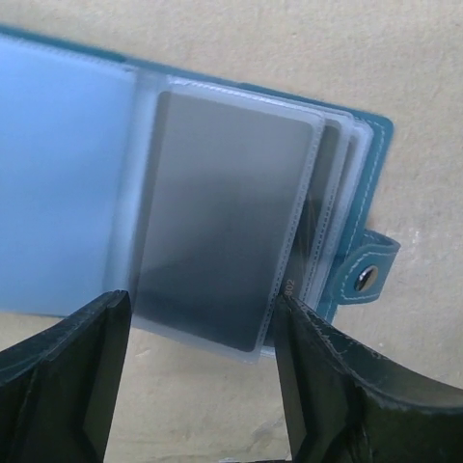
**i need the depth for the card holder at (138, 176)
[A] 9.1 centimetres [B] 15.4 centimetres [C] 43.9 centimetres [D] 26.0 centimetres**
B

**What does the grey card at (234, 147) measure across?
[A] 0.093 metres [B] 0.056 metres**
B

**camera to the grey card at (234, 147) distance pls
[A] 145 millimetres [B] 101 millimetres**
A

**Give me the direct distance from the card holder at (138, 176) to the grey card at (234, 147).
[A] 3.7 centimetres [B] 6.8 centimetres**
A

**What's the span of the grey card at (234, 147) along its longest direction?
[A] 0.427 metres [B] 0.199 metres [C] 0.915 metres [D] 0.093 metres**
D

